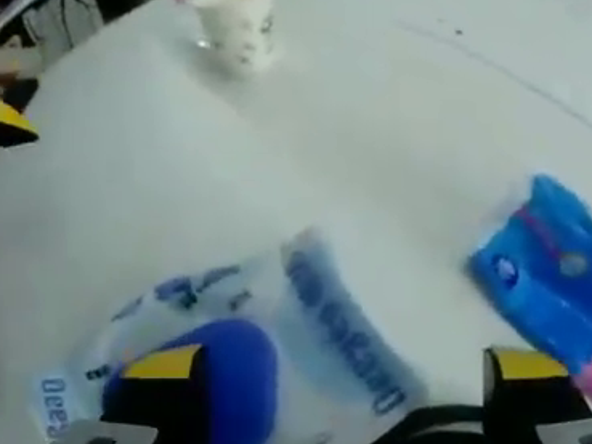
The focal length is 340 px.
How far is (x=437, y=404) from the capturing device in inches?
5.42

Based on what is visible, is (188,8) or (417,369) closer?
(417,369)

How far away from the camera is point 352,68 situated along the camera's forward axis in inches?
11.04

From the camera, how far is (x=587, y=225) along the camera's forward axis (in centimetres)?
12.4

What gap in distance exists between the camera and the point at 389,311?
0.17m

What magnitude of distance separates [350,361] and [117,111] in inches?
12.61

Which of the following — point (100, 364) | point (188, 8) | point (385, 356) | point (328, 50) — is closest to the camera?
point (385, 356)

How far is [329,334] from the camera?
5.97 inches

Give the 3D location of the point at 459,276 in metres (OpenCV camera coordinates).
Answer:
(0.088, 0.031, 0.169)

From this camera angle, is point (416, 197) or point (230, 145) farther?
point (230, 145)

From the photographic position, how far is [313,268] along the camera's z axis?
0.538 feet

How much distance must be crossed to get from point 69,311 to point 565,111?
0.43 meters

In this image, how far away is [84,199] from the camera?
249 mm

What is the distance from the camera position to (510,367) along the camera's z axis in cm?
7.8

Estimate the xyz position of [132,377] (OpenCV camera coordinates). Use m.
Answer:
(-0.054, 0.050, 0.092)

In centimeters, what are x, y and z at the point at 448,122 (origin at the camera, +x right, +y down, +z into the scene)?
(11.3, -7.5, 22.9)

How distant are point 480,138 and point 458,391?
17.5 centimetres

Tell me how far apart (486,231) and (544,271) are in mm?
44

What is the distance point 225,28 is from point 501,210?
25.5 cm

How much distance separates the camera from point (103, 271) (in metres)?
0.21

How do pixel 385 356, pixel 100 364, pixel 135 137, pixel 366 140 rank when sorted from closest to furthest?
1. pixel 385 356
2. pixel 100 364
3. pixel 366 140
4. pixel 135 137

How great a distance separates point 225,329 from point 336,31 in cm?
31.2
